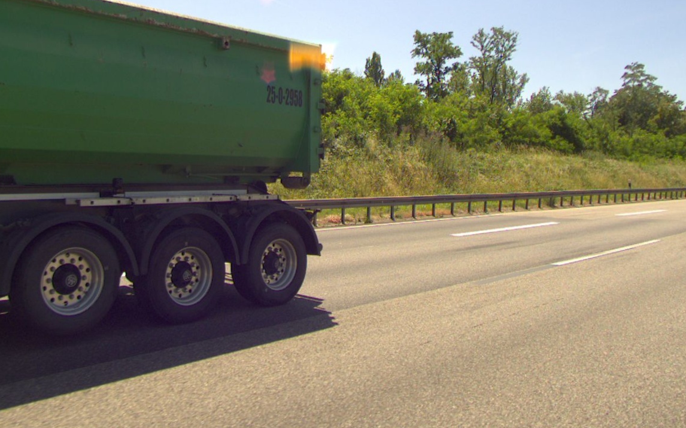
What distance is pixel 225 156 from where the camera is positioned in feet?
22.2

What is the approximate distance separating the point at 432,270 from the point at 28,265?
6.04m

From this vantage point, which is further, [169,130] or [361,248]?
[361,248]

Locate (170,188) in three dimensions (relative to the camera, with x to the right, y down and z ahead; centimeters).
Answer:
(-193, -27, 649)

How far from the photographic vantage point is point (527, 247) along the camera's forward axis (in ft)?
42.5

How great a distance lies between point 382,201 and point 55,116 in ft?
53.6

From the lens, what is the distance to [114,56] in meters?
5.36

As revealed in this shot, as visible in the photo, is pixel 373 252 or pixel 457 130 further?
pixel 457 130

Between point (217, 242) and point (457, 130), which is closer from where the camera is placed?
point (217, 242)

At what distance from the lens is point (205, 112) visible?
20.3 feet

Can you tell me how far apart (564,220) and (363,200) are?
6381 mm

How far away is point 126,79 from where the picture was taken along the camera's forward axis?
546 cm

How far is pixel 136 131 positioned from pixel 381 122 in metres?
25.3

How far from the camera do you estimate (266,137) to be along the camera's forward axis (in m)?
7.01

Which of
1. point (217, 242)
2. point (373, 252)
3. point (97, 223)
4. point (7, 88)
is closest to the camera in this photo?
point (7, 88)

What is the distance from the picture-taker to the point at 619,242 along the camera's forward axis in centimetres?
1418

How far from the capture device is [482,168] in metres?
33.3

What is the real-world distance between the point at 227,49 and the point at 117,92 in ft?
5.00

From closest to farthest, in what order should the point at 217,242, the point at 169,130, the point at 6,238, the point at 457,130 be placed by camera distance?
the point at 6,238 < the point at 169,130 < the point at 217,242 < the point at 457,130

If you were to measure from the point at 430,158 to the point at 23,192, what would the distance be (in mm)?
25021

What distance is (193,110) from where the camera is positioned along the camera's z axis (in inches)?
240

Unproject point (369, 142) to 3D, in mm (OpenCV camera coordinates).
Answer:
(1153, -3204, 27800)

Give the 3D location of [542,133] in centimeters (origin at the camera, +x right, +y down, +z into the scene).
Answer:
(1737, -697, 5466)
